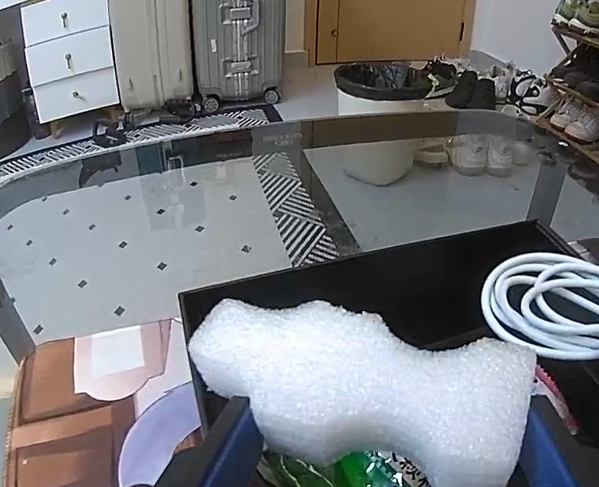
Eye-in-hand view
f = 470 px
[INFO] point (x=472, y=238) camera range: 20.3 centimeters
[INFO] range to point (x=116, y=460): 19.4 centimeters
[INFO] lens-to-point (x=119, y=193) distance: 41.4 centimeters
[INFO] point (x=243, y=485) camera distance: 9.3 centimeters
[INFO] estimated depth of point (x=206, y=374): 12.1 centimeters
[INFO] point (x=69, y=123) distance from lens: 170.6 centimeters
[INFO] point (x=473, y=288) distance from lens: 22.1 centimeters
